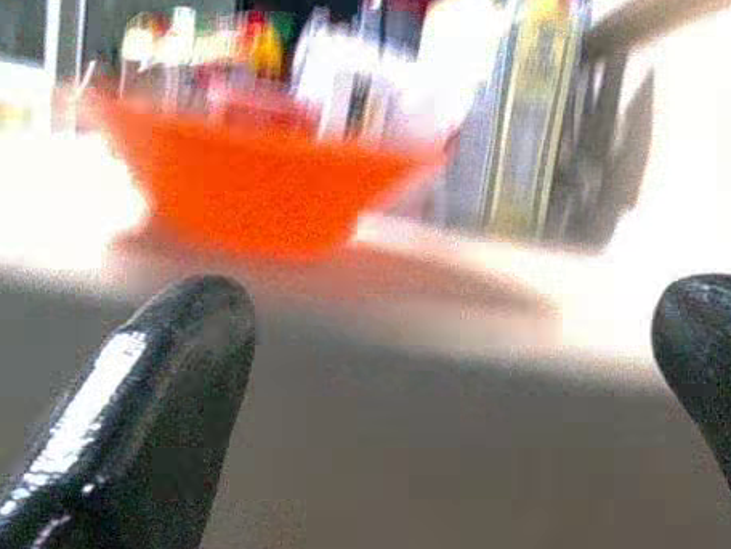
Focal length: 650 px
(1) If I'm looking through this camera, how far away is pixel (x=617, y=105)?
A. 111.7 centimeters
B. 228.3 centimeters
C. 54.6 centimeters
Solution: C
(2) If I'm looking through this camera, how far away is pixel (x=497, y=108)?
A. 55.2 centimeters
B. 176.7 centimeters
C. 316.2 centimeters
D. 98.7 centimeters
Solution: A
(3) If I'm looking through this camera, how far away is pixel (x=683, y=371)?
A. 9.3 centimeters
B. 14.7 centimeters
Solution: A
(4) If I'm looking through this camera, how far away is pixel (x=369, y=103)?
A. 108.9 centimeters
B. 52.5 centimeters
Solution: B
(5) If I'm looking through this camera, how far away is pixel (x=146, y=419)?
A. 3.1 centimeters
B. 14.1 centimeters
C. 6.7 centimeters
D. 1.5 centimeters
Solution: C
(6) If I'm looking through this camera, how far away is pixel (x=215, y=422)?
A. 21.2 centimeters
B. 8.8 centimeters
C. 13.6 centimeters
Solution: B
(7) camera to pixel (x=701, y=424) distance pls
A. 18.8 centimeters
B. 39.7 centimeters
C. 8.9 centimeters
D. 83.5 centimeters
Solution: C
